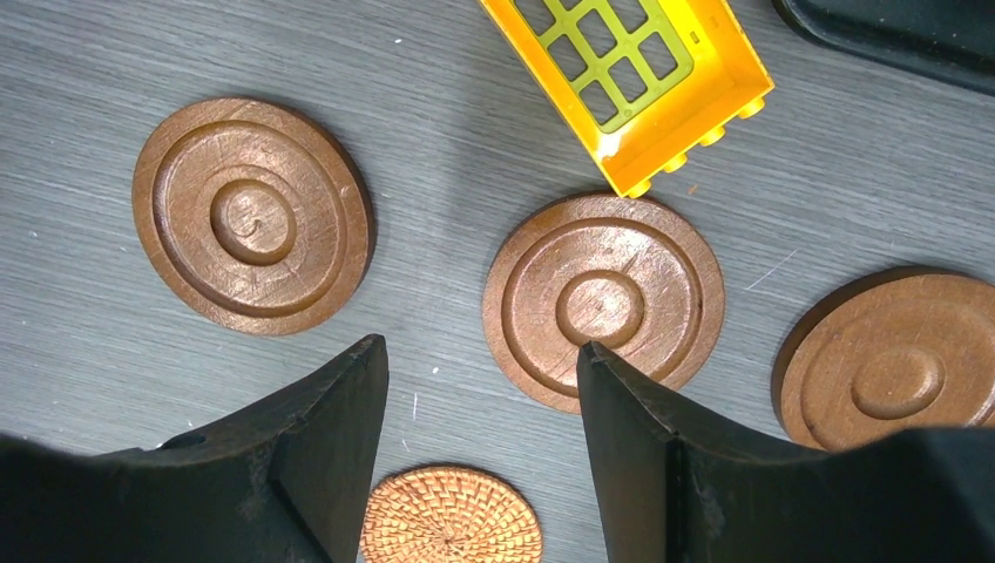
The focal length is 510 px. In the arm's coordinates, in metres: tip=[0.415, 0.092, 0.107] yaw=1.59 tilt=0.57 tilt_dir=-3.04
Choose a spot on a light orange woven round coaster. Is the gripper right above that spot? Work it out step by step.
Light orange woven round coaster: at (447, 516)
Going straight down, the gripper lands at: (493, 272)
Offset right in the image: about -0.028 m
Offset up in the image: about -0.146 m
Image right, in the arm's axes = (cos(yaw), sin(yaw)) = (cos(1.59), sin(1.59)) = (-0.019, 1.000)
Image up, in the arm's axes = (-sin(yaw), cos(yaw)) = (-1.000, -0.019)
Move = offset right * image right + offset up * image up = -0.028 * (-0.019, 1.000) + (-0.146) * (-1.000, -0.019) = (0.147, -0.025) m
Target = tip + move = (0.415, 0.092) + (0.147, -0.025) = (0.562, 0.067) m
Distance to move = sqrt(0.147^2 + (-0.025)^2) = 0.149 m
Lined up (within 0.02 m)? 0.149 >= 0.02, so no
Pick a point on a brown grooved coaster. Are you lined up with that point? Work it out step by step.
Brown grooved coaster: at (886, 360)
Going straight down, the gripper lands at: (493, 272)
Offset right in the image: about 0.183 m
Offset up in the image: about -0.042 m
Image right, in the arm's axes = (cos(yaw), sin(yaw)) = (cos(1.59), sin(1.59)) = (-0.019, 1.000)
Image up, in the arm's axes = (-sin(yaw), cos(yaw)) = (-1.000, -0.019)
Move = offset right * image right + offset up * image up = 0.183 * (-0.019, 1.000) + (-0.042) * (-1.000, -0.019) = (0.039, 0.184) m
Target = tip + move = (0.415, 0.092) + (0.039, 0.184) = (0.454, 0.276) m
Distance to move = sqrt(0.039^2 + 0.184^2) = 0.188 m
Lined up (within 0.02 m)? 0.188 >= 0.02, so no
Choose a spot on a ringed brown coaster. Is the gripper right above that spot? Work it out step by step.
Ringed brown coaster: at (254, 217)
Going straight down, the gripper lands at: (493, 272)
Offset right in the image: about -0.112 m
Offset up in the image: about 0.024 m
Image right, in the arm's axes = (cos(yaw), sin(yaw)) = (cos(1.59), sin(1.59)) = (-0.019, 1.000)
Image up, in the arm's axes = (-sin(yaw), cos(yaw)) = (-1.000, -0.019)
Move = offset right * image right + offset up * image up = -0.112 * (-0.019, 1.000) + 0.024 * (-1.000, -0.019) = (-0.022, -0.112) m
Target = tip + move = (0.415, 0.092) + (-0.022, -0.112) = (0.393, -0.020) m
Distance to move = sqrt((-0.022)^2 + (-0.112)^2) = 0.114 m
Lined up (within 0.02 m)? 0.114 >= 0.02, so no
